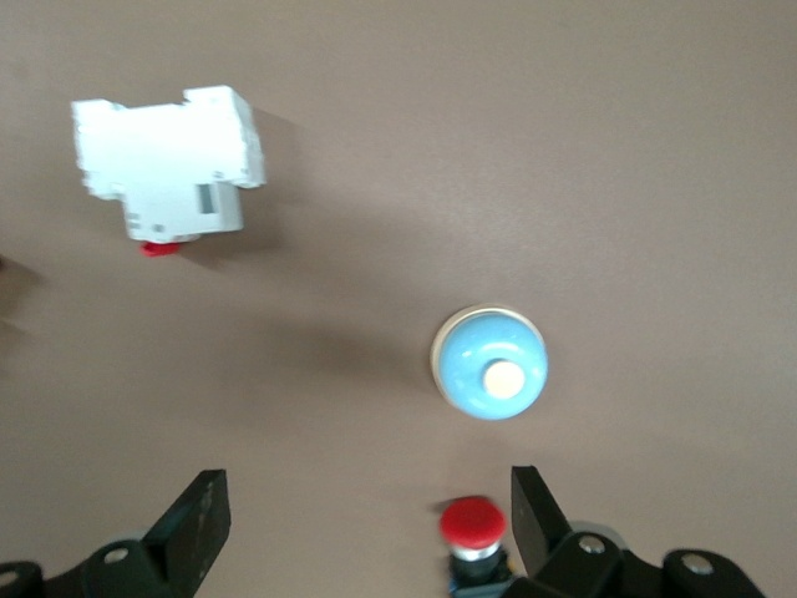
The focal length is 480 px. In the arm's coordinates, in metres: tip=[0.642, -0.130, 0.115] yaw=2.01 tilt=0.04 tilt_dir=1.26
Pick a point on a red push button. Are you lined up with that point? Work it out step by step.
Red push button: pixel (475, 523)
Spot straight below the gripper: (374, 374)
Gap right in the image ~ 0.055 m
Gap up in the image ~ -0.082 m
Image right, in the arm's axes = (cos(yaw), sin(yaw)) = (cos(2.01), sin(2.01)) = (-0.425, 0.905)
Image up, in the arm's axes = (-sin(yaw), cos(yaw)) = (-0.905, -0.425)
Move = gap right * image right + gap up * image up = 0.055 * (-0.425, 0.905) + (-0.082) * (-0.905, -0.425) = (0.051, 0.085) m
New position = tip + move = (0.642, -0.130) + (0.051, 0.085) = (0.693, -0.045) m
Distance to move = sqrt(0.051**2 + 0.085**2) = 0.099 m
Lined up (within 0.02 m)? 0.099 >= 0.02, so no
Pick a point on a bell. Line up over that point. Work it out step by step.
Bell: pixel (488, 363)
Spot straight below the gripper: (374, 374)
Gap right in the image ~ 0.059 m
Gap up in the image ~ 0.017 m
Image right, in the arm's axes = (cos(yaw), sin(yaw)) = (cos(2.01), sin(2.01)) = (-0.425, 0.905)
Image up, in the arm's axes = (-sin(yaw), cos(yaw)) = (-0.905, -0.425)
Move = gap right * image right + gap up * image up = 0.059 * (-0.425, 0.905) + 0.017 * (-0.905, -0.425) = (-0.040, 0.046) m
New position = tip + move = (0.642, -0.130) + (-0.040, 0.046) = (0.602, -0.084) m
Distance to move = sqrt((-0.040)**2 + 0.046**2) = 0.061 m
Lined up to begin with (within 0.02 m)? 0.061 >= 0.02, so no
